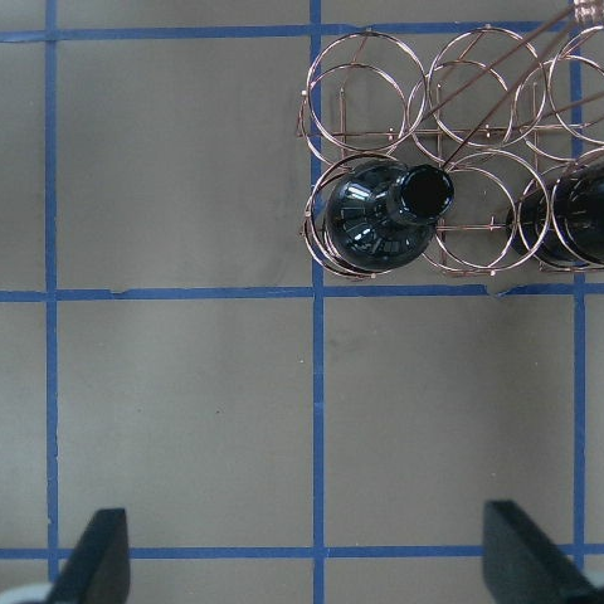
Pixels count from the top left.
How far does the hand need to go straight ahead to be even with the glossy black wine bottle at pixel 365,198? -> 0.204 meters along the approach axis.
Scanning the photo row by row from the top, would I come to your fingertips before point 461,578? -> Yes.
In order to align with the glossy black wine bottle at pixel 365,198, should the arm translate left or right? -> Right, judging by the image.
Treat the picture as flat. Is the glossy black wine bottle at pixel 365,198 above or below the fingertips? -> The glossy black wine bottle at pixel 365,198 appears above the fingertips in the picture.
